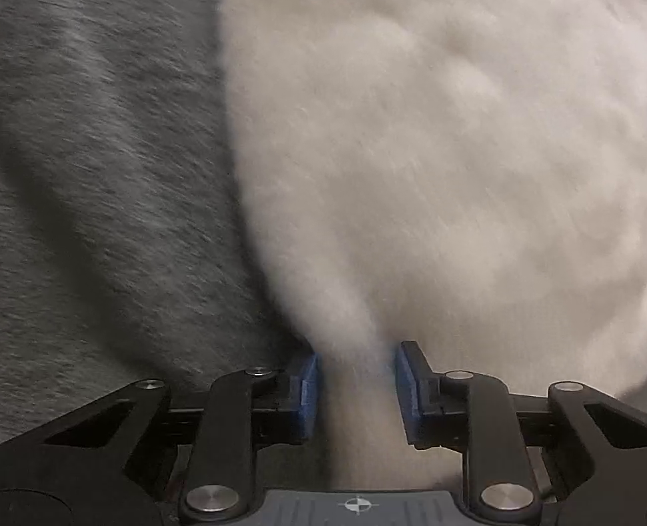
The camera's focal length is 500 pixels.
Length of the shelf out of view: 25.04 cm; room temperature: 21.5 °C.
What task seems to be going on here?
The gripper seems to be grasping or moving a piece of soft fabric.

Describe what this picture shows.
A black gripper with blue pads on its jaws is held around the edge of a fluffy, off-white piece of fabric lying on a dark grey cloth.

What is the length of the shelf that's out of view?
The shelf is 25.04 cm long.

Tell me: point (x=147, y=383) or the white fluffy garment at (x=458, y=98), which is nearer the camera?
point (x=147, y=383)

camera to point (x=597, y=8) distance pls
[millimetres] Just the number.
267

